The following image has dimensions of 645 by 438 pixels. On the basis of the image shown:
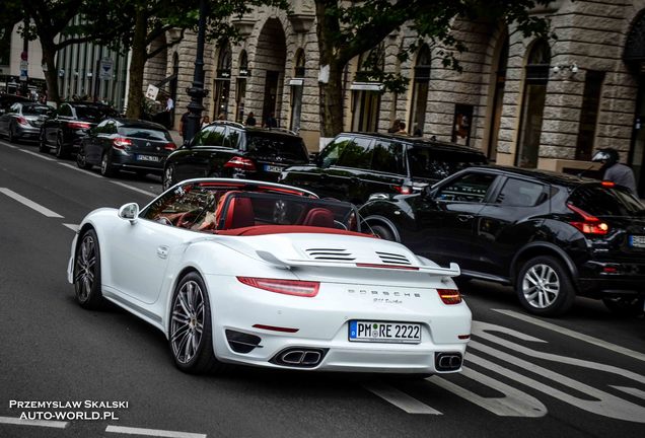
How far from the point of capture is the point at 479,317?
1027 cm

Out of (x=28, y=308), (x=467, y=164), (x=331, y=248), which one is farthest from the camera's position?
(x=467, y=164)

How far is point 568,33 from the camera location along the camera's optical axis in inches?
1004

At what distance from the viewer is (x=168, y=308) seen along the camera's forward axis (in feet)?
22.0

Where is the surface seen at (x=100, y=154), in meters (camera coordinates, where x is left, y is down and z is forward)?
(5.67, -1.65, 25.67)

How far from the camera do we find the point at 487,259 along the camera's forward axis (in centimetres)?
1162

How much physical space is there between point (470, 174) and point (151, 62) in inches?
2141

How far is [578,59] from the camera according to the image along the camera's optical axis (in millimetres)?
25547

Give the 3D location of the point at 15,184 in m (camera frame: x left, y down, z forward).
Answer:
(6.09, -0.69, 19.94)

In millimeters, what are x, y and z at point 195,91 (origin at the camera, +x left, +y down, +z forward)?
(3327, -3327, 26250)

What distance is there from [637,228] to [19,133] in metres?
28.9

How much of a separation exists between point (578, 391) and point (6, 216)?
32.5 ft

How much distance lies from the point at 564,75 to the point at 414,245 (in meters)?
14.8

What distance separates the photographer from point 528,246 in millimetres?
11172

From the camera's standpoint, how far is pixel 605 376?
791 centimetres

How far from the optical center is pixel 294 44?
140 ft

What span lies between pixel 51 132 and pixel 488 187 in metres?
22.1

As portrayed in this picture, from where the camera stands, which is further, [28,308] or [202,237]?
[28,308]

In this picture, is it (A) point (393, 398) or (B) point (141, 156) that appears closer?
(A) point (393, 398)

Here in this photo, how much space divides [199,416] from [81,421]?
2.07 feet

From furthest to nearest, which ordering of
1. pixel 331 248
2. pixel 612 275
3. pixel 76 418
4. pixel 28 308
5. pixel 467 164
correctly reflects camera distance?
pixel 467 164 > pixel 612 275 > pixel 28 308 > pixel 331 248 > pixel 76 418

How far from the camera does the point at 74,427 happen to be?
16.9 ft
